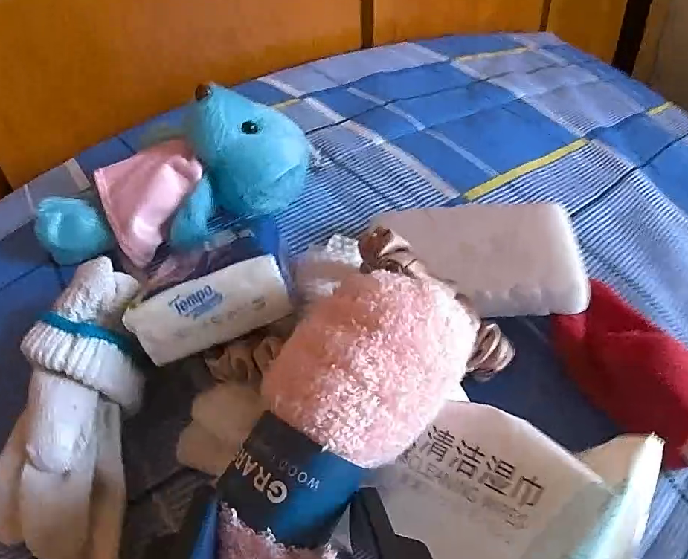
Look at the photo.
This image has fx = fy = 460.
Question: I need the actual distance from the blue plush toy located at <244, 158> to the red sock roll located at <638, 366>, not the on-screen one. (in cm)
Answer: 19.5cm.

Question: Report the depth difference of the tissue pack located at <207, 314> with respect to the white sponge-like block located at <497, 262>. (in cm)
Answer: -4.3cm.

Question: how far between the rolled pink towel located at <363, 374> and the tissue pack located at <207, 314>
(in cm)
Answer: 6.3cm.

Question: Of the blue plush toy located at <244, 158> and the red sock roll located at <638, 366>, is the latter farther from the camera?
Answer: No.

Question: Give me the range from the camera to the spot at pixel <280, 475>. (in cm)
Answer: 10.0cm.

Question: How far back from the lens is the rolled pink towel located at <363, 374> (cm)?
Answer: 10.8cm.

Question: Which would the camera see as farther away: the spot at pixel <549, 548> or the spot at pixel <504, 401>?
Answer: The spot at pixel <504, 401>.

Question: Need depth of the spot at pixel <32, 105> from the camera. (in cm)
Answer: 27.6cm.

